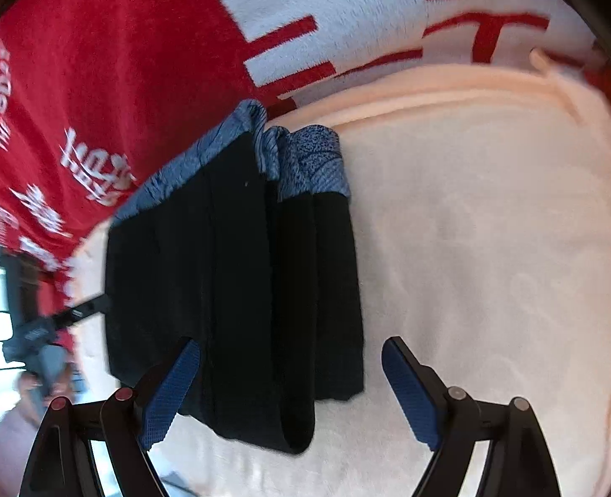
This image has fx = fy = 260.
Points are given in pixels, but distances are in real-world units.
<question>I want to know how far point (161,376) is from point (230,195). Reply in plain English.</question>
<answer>I get 3.7 inches.</answer>
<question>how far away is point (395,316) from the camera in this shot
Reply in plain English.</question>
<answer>Depth: 5.4 inches.</answer>
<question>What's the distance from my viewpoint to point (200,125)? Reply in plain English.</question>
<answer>Point (200,125) sits about 7.4 inches away.</answer>
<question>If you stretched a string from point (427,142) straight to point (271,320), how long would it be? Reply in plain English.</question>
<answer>The distance is about 5.4 inches.</answer>
